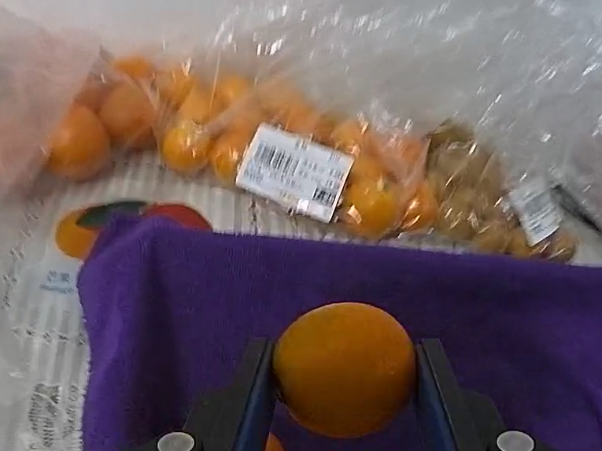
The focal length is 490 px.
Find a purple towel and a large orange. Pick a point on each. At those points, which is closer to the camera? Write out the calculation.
Purple towel: pixel (571, 349), depth ~ 25.2 cm
Large orange: pixel (344, 363), depth ~ 10.5 cm
Compare the depths: 10.5 < 25.2
Closer to the camera: large orange
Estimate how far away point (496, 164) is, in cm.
30.2
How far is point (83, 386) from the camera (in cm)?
17.0
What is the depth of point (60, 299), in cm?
19.1
